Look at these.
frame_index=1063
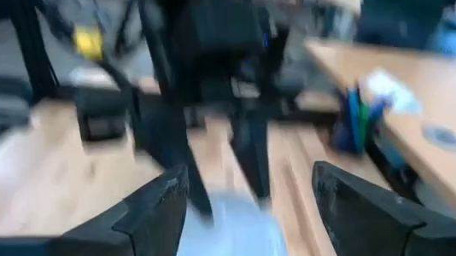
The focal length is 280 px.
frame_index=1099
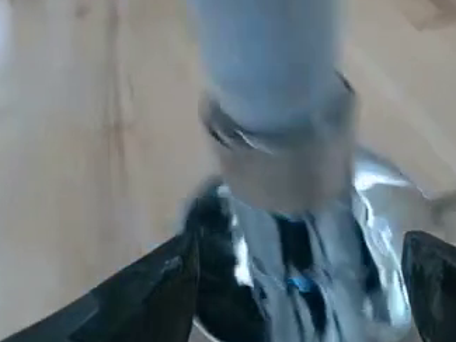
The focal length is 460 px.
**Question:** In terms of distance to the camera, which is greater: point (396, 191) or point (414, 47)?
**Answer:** point (414, 47)

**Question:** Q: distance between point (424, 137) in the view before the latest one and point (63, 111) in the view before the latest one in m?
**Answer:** roughly 0.741 metres

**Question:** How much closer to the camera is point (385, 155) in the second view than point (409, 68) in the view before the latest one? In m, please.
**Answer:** 0.722 metres

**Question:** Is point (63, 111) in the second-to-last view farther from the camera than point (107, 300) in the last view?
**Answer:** yep

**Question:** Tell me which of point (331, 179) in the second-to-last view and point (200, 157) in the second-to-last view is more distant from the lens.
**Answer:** point (200, 157) in the second-to-last view

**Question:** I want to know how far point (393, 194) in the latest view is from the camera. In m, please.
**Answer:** roughly 0.176 metres

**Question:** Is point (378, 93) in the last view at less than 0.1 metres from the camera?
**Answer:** nope

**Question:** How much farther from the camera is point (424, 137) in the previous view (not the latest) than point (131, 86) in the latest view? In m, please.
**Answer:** 0.253 metres

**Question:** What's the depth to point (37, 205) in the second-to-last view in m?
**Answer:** roughly 0.379 metres

